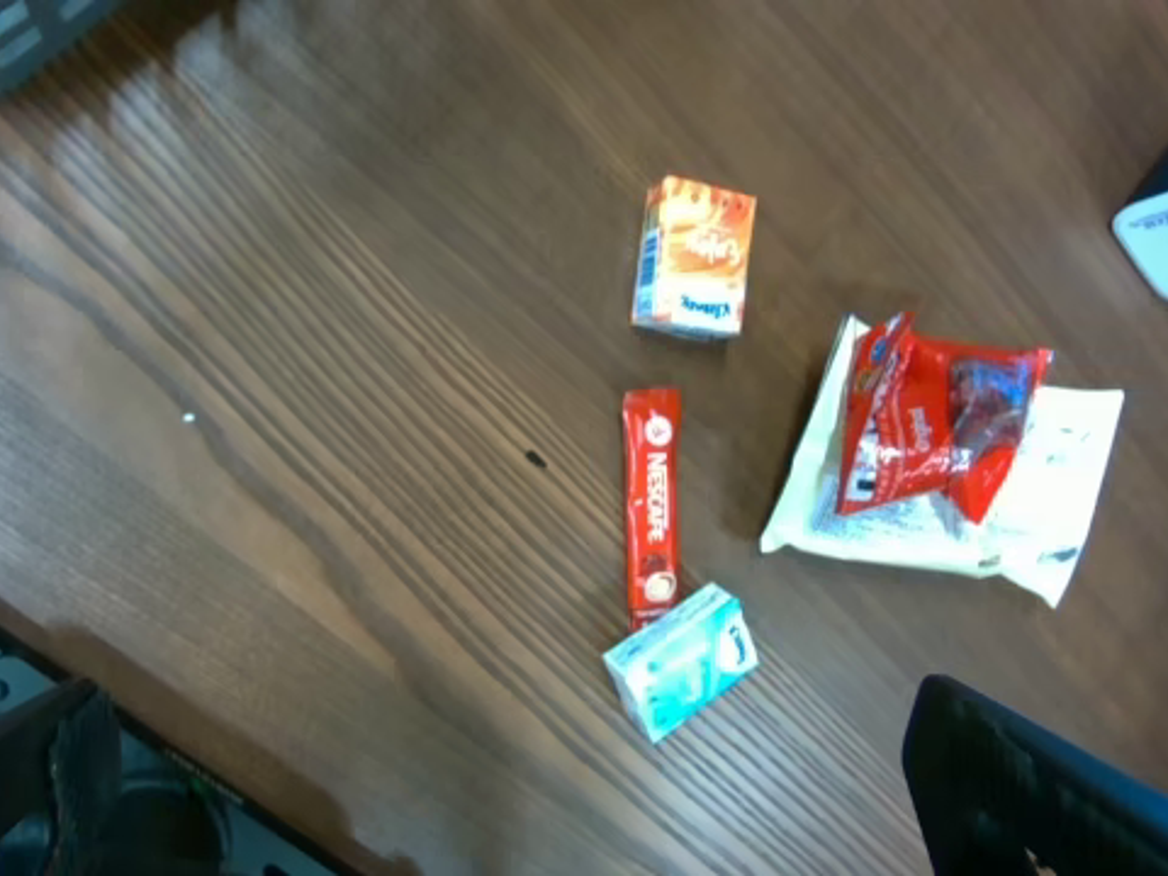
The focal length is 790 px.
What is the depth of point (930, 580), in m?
0.486
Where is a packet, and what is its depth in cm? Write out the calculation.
Location: (687, 658)
Opposite edges: (624, 703), (742, 618)
Size in the image = √((742 − 624)² + (703 − 618)²) = 145 px
True size ≈ 7.5 cm
Distance = focal length × true size / size in the image = 790 × 7.5 / 145 = 40.9 cm
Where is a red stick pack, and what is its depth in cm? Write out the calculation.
Location: (653, 405)
Opposite edges: (652, 390), (652, 619)
Size in the image = 619 − 390 = 229 px
True size ≈ 12.2 cm
Distance = focal length × true size / size in the image = 790 × 12.2 / 229 = 42.1 cm
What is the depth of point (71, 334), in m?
0.343
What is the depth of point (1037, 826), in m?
0.072
